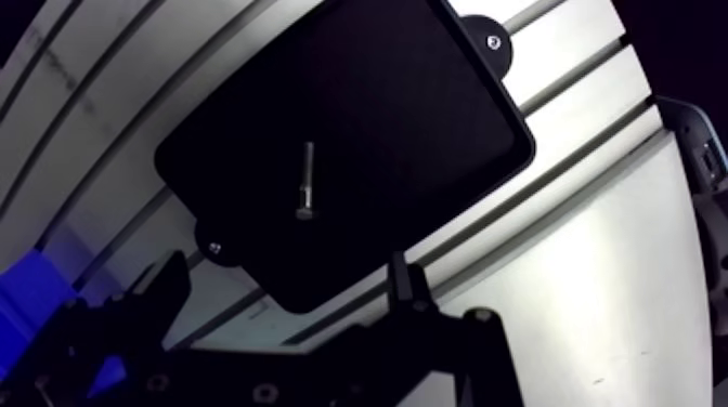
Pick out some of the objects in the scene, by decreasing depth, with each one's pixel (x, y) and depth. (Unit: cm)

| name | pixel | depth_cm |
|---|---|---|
| silver metal bolt | [304, 212] | 24.8 |
| black rectangular tray | [364, 128] | 24.5 |
| silver metal bolt | [483, 314] | 11.9 |
| silver metal bolt | [159, 383] | 8.1 |

